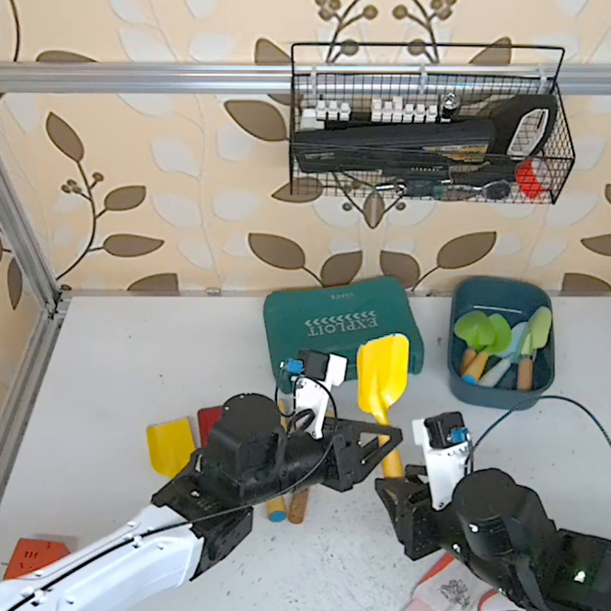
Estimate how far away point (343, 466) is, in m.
0.687
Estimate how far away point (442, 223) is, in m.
1.144
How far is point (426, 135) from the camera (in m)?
0.818
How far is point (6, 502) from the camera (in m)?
0.994
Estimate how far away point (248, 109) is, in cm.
97.7
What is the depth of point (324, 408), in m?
0.705
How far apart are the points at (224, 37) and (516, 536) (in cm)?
73.8
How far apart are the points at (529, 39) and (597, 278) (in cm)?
48.7
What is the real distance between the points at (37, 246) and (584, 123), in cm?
92.2
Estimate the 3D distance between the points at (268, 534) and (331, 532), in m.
0.088
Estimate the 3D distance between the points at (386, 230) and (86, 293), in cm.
56.9
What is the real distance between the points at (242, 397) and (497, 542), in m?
0.265
